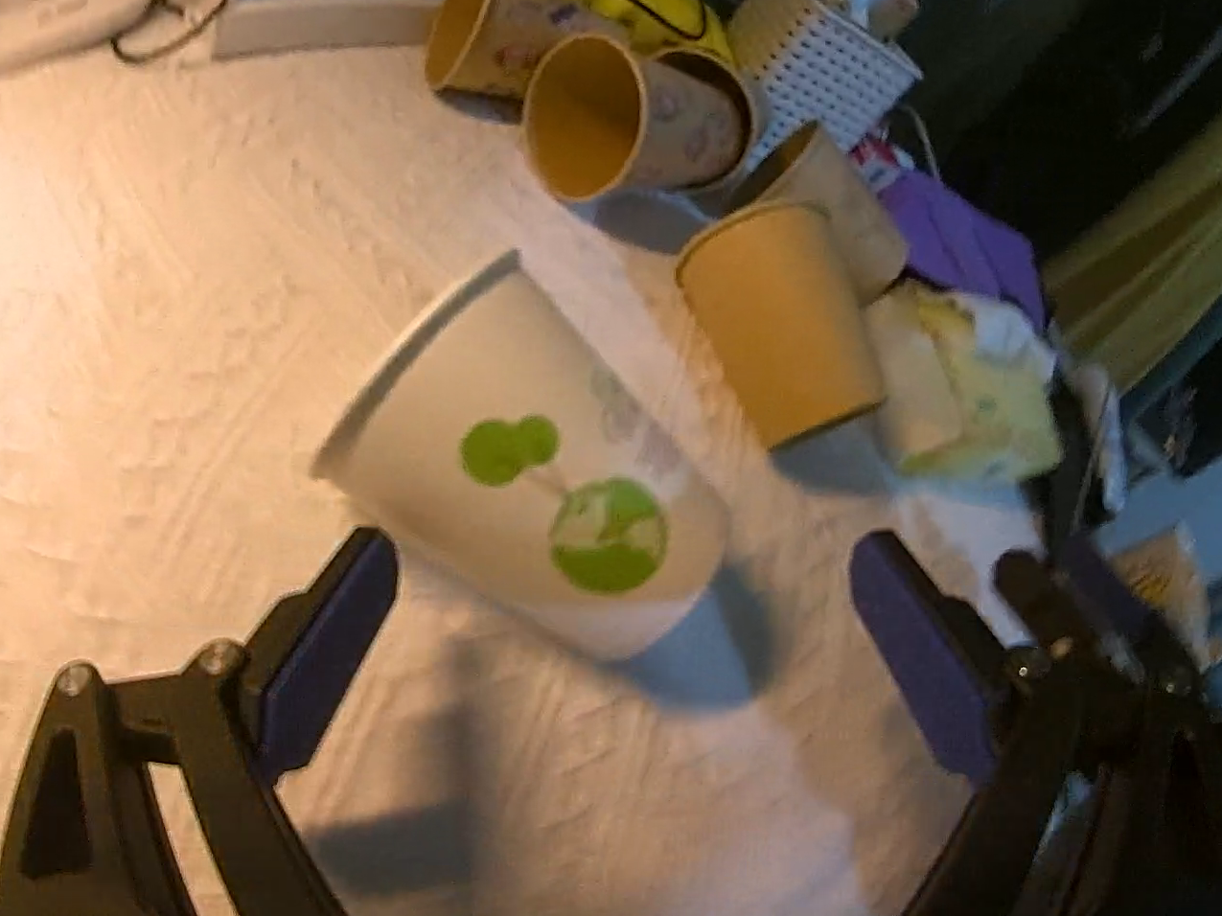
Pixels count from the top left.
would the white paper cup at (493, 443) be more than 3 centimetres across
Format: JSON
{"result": true}

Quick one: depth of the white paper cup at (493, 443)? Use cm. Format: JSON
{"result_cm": 10.6}

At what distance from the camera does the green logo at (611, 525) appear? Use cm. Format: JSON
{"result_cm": 11.4}

